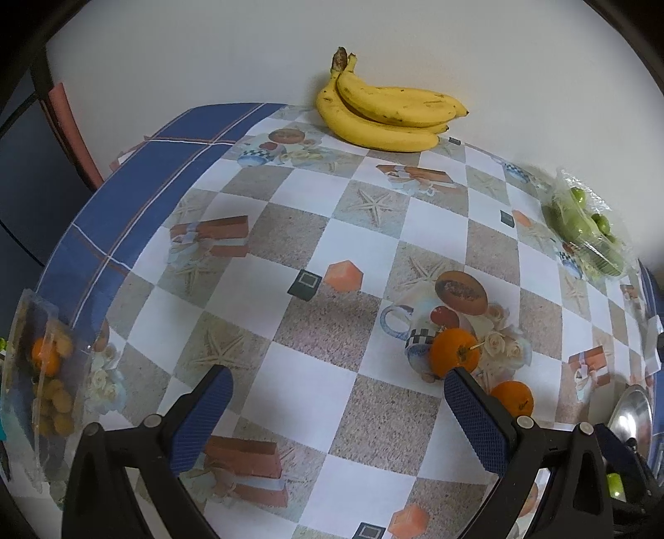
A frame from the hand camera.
From the camera's point of view, how much farther is the bananas near <386, 114> than the checked tablecloth near <316, 386> in metres? Answer in JSON.
Answer:
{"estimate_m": 0.083}
Which is at less depth: pixel <409, 418> or pixel <222, 231>? Answer in JSON.
Answer:
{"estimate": "pixel <409, 418>"}
Could you tell me how far apart pixel <315, 220> and the checked tablecloth near <316, 386> really are in metres? Answer in JSON.
Answer:
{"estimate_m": 0.147}
How far apart, point to point, are pixel <222, 231> and the bananas near <386, 114> in metres? Answer in JSON.
Answer:
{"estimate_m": 0.235}
More than 0.07m between the camera and pixel <396, 487>? Answer in JSON.
Answer:
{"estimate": true}
When you look at this photo, can you tell me which of the two, pixel <433, 497> or pixel <315, 220>, is positioned farther away from the camera that took it? Answer in JSON.
Answer:
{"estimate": "pixel <315, 220>"}
Compute the depth of pixel <379, 240> in camera coordinates. Give it in metres. Answer in JSON.
Answer:
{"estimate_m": 0.223}
